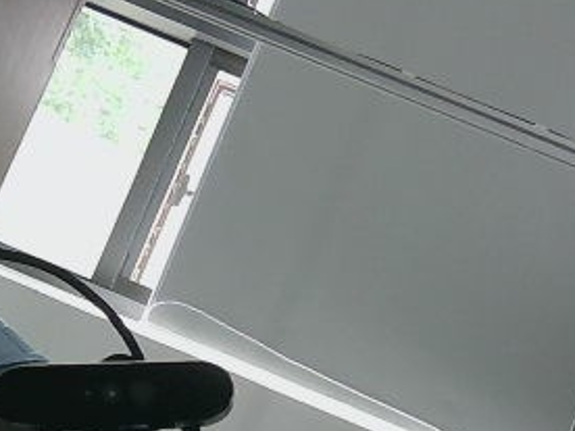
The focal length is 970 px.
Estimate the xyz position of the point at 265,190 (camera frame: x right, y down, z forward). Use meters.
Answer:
(-0.057, -0.064, 2.494)

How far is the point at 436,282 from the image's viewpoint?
8.285ft

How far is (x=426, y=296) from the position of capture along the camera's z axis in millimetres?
2521

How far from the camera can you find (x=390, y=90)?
4.919 ft

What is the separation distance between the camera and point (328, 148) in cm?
251.4

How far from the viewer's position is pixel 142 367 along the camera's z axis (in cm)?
37.1

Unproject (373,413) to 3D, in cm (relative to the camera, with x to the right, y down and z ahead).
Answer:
(21.9, 50.6, 248.7)

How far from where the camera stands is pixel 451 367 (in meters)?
2.520

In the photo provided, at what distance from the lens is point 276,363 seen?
247.5 centimetres

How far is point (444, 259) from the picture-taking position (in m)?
2.530

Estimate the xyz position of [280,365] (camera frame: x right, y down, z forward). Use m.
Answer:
(-0.019, 0.385, 2.476)

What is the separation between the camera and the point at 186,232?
248.9cm

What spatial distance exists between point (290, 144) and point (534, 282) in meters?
0.716
